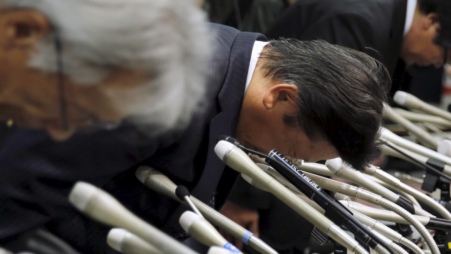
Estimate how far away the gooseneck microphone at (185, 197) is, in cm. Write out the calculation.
Edge pixels: (178, 185), (202, 217)
True size across the line of sight ≈ 5.0 cm
Size in pixels = sqrt((202 - 178)^2 + (217 - 185)^2) = 40 px
Focal length ≈ 1520 px
Distance from the camera = focal length * true size / size in pixels = 1520 * 5.0 / 40 = 190.0 cm
